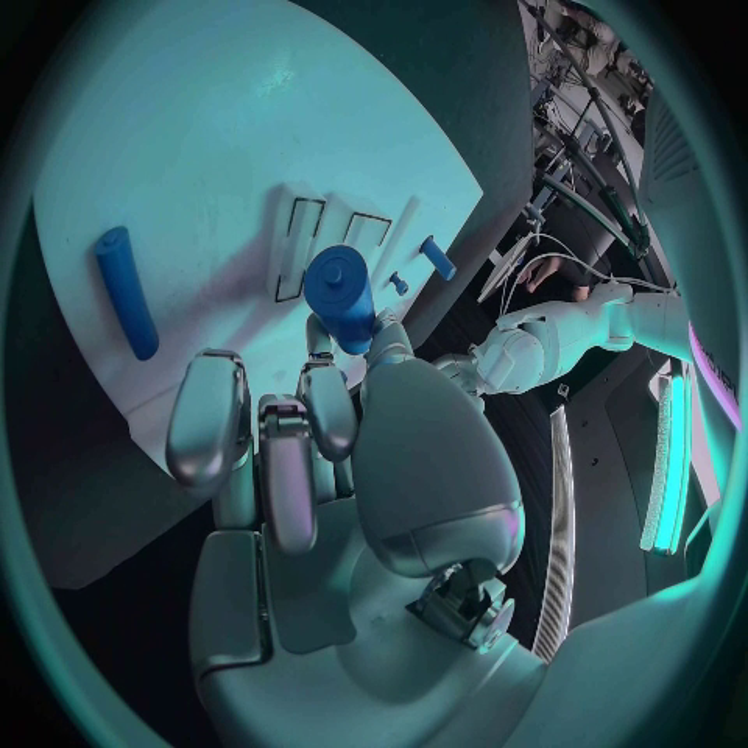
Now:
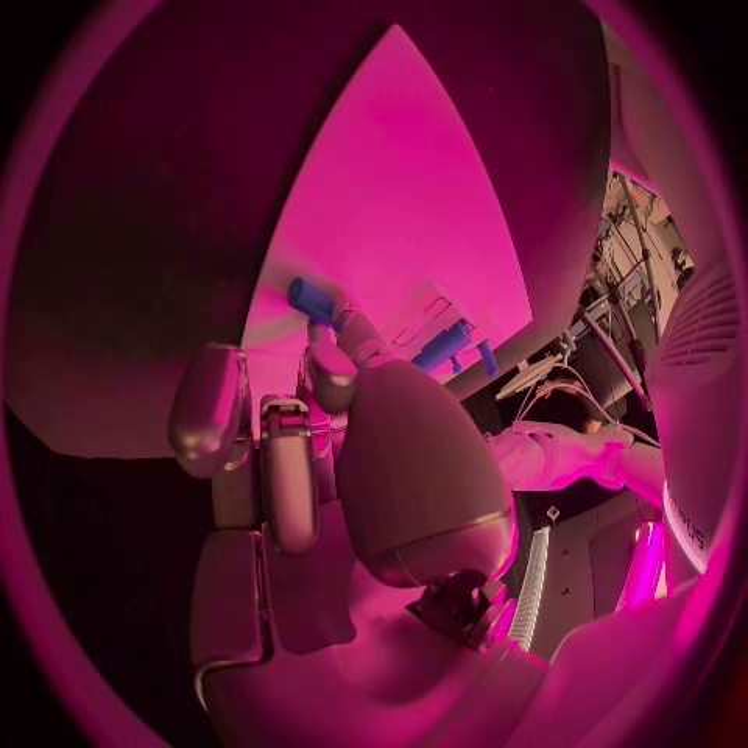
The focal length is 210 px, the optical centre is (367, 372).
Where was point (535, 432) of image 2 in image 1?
[524, 321]
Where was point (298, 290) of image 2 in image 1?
moved
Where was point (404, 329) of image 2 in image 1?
[284, 277]
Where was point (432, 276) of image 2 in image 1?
[279, 184]
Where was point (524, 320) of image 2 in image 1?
[473, 198]
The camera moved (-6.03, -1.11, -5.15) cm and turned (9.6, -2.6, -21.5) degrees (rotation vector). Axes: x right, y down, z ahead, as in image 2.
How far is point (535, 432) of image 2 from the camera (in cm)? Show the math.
In image 1: (524, 321)
Lens distortion: too large to triangulate
Depth ~ 33.1 cm
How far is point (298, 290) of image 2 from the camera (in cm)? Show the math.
In image 1: it moved, so can't triangulate
Depth ~ 10.9 cm
